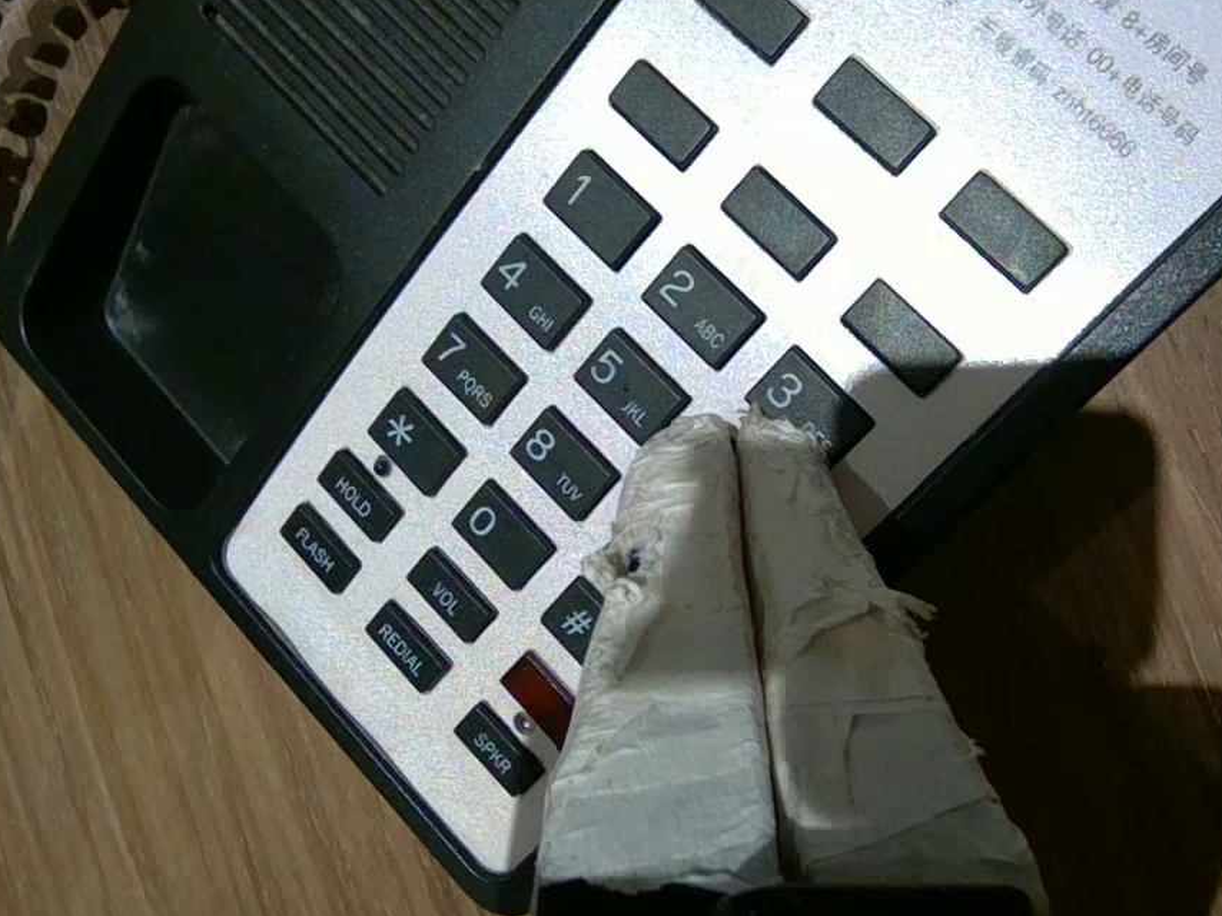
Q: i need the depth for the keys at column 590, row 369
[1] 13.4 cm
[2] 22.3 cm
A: 1
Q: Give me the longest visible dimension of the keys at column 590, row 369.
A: 1.5 cm.
